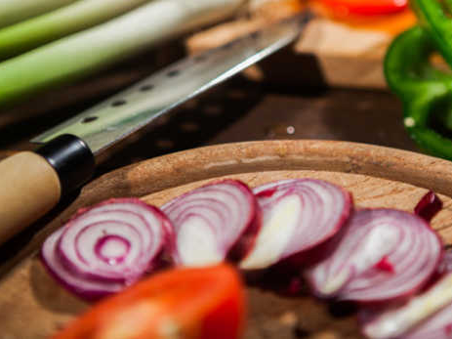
From one end to the other, the sliced red onion at pixel (378, 258) is roughly 1.8 in.
The estimated depth of the sliced red onion at pixel (378, 258) from the camera is 11.4 in.
